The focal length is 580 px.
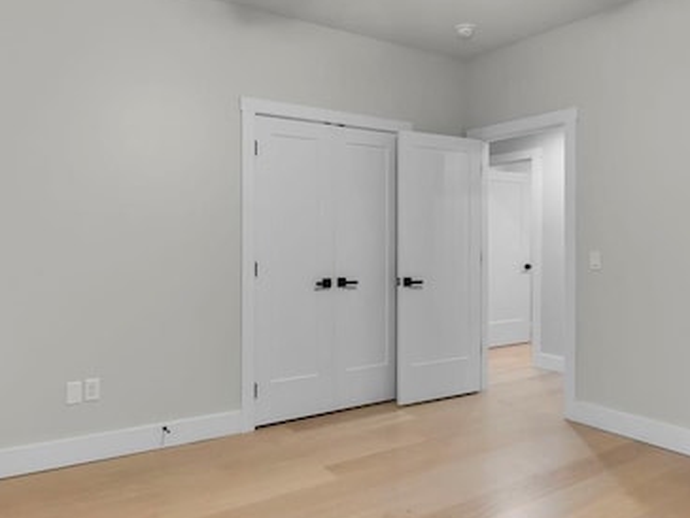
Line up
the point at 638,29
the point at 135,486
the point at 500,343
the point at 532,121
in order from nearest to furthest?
1. the point at 135,486
2. the point at 638,29
3. the point at 532,121
4. the point at 500,343

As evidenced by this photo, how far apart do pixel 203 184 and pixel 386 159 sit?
4.67ft

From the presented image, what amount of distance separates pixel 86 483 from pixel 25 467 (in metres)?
0.37

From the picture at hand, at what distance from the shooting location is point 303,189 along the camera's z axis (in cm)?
393

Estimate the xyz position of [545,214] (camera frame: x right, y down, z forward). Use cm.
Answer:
(203, -45, 577)

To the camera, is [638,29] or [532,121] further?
[532,121]

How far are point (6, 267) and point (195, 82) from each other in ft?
4.83

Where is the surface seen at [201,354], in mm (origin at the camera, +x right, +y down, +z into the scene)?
(-871, 577, 3571)

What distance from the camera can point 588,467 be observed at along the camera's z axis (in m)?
3.05

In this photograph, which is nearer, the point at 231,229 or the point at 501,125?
the point at 231,229

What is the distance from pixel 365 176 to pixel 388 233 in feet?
1.51

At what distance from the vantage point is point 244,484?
9.54ft

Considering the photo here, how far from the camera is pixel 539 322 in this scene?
18.8 feet

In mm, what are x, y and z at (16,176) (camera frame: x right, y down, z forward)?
(-1691, -427, 3019)

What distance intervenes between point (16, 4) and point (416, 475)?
3.17 meters

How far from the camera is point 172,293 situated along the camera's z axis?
347 centimetres

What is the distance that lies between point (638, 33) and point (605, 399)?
2.29 metres

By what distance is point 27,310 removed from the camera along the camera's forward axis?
3.07 metres

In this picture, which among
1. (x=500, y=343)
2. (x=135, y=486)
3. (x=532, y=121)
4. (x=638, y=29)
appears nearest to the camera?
(x=135, y=486)

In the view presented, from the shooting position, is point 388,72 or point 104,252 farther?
point 388,72

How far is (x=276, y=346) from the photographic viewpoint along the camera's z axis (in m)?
3.85

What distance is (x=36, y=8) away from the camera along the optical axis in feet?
9.99

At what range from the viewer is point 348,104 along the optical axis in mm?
4118
